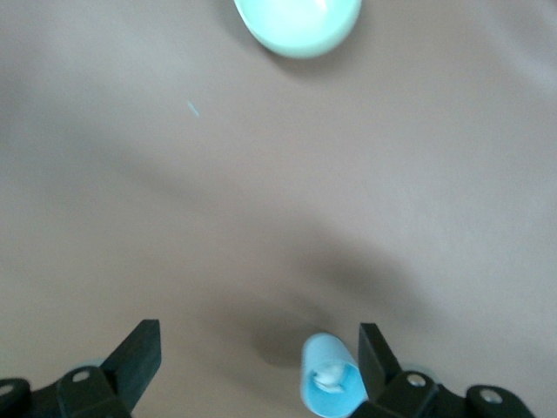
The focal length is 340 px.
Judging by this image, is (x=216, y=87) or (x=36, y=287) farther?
(x=36, y=287)

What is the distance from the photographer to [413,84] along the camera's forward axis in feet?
1.365

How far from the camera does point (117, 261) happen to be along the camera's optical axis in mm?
443

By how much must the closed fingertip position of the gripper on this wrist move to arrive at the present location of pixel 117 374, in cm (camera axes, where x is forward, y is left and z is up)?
(-4.9, 4.6, 0.7)

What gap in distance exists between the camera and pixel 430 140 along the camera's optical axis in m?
0.427

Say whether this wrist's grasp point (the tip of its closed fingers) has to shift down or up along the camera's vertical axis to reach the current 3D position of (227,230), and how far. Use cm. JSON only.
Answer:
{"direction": "up", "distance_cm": 3.9}

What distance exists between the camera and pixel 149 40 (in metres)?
0.401

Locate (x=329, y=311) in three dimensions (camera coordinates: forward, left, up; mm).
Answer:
(462, -66, -135)

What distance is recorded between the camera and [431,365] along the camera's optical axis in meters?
0.479

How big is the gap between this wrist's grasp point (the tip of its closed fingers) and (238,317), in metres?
0.310

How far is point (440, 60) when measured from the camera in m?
0.412

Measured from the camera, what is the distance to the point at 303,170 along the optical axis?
0.430 m

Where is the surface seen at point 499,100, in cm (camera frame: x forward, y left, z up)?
(42.1, -27.5, 14.1)

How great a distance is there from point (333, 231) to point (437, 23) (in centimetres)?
28.3

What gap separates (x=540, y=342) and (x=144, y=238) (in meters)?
0.569

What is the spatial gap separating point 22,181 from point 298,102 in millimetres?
363

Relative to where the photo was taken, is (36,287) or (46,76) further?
(36,287)

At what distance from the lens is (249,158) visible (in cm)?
42.6

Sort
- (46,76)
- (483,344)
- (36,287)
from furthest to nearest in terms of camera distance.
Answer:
(483,344) → (36,287) → (46,76)

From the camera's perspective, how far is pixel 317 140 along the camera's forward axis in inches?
16.72

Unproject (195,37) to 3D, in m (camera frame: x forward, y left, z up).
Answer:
(0.402, 0.103, 0.210)

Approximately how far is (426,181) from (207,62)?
314 millimetres

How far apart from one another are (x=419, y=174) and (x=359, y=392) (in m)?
0.282

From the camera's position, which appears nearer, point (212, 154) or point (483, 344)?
point (212, 154)

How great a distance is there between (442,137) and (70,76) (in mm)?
467

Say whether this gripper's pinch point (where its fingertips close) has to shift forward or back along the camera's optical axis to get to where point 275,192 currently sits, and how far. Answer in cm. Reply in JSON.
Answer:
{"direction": "forward", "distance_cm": 27.0}

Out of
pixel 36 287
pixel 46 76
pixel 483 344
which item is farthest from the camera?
pixel 483 344
